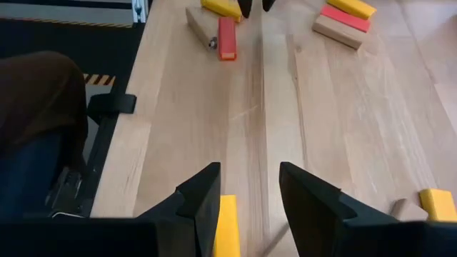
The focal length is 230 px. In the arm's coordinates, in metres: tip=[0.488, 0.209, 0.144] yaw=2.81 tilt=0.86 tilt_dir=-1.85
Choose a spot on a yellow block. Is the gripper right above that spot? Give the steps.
Yellow block: at (228, 228)
Where the gripper would land: (248, 214)
Gap right in the picture ~ -0.019 m
Gap up in the picture ~ -0.014 m
Picture right, in the arm's axes = (cos(yaw), sin(yaw)) = (cos(2.81), sin(2.81)) = (-0.946, 0.326)
Picture up, in the arm's axes = (-sin(yaw), cos(yaw)) = (-0.326, -0.946)
Move = gap right * picture right + gap up * picture up = -0.019 * (-0.946, 0.326) + (-0.014) * (-0.326, -0.946) = (0.023, 0.007) m
Target = tip + move = (0.488, 0.209) + (0.023, 0.007) = (0.511, 0.216) m
Distance to move = sqrt(0.023**2 + 0.007**2) = 0.024 m
Lined up (within 0.02 m)? 0.024 >= 0.02, so no
